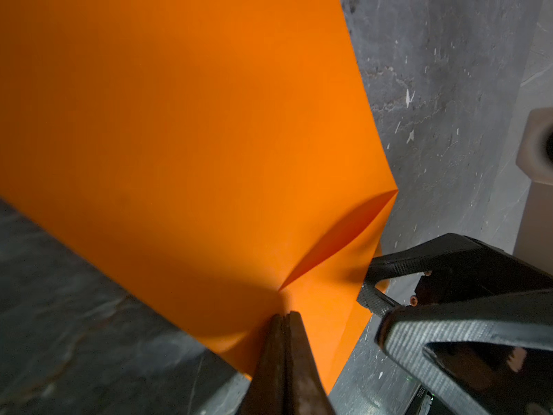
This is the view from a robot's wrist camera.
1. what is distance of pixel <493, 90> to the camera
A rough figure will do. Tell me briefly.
That's 276 millimeters.
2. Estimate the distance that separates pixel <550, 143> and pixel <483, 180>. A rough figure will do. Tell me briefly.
It's about 360 millimeters.
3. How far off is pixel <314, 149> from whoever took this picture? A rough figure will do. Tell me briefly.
Close to 83 millimeters.
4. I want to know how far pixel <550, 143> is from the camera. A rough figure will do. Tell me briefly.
It's roughly 98 millimeters from the lens.
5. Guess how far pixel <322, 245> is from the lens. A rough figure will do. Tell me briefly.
Maybe 98 millimeters.
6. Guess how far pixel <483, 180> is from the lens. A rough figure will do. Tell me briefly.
The depth is 378 millimeters.
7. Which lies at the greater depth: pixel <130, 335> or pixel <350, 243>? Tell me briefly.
Pixel <350, 243> is more distant.
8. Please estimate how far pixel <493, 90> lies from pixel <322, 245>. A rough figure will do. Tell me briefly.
They're about 346 millimeters apart.
